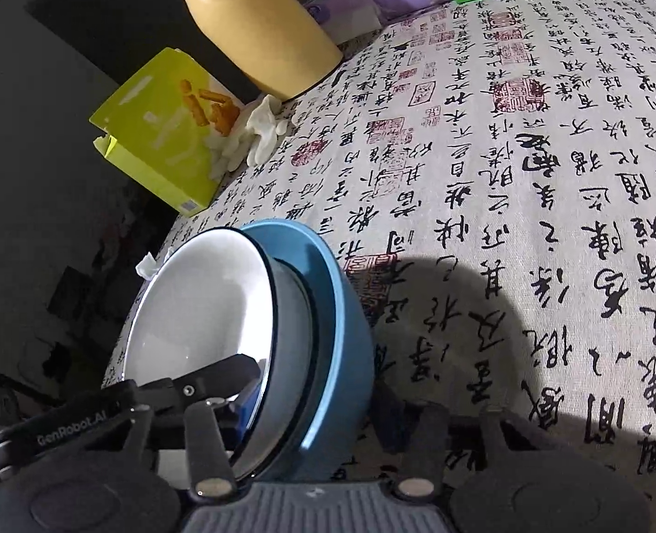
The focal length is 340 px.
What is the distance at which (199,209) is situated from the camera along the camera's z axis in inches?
16.95

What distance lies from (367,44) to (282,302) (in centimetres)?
51.5

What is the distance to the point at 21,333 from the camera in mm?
1474

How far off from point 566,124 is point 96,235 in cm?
247.4

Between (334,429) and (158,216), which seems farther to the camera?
(158,216)

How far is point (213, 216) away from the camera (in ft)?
1.316

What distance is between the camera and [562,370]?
11.8 cm

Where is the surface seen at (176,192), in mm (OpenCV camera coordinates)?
(-192, -99, 405)

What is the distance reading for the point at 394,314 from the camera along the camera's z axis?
0.184 m

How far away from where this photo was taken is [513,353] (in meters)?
0.135

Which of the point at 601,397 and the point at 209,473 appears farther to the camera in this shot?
the point at 601,397

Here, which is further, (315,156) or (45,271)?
(45,271)

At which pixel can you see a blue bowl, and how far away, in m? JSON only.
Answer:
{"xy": [343, 323], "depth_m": 0.099}

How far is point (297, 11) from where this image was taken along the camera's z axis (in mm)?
398

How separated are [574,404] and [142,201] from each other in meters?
2.107

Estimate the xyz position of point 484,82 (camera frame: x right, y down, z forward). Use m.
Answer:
(0.137, -0.166, 0.250)

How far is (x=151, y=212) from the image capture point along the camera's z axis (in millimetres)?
1728
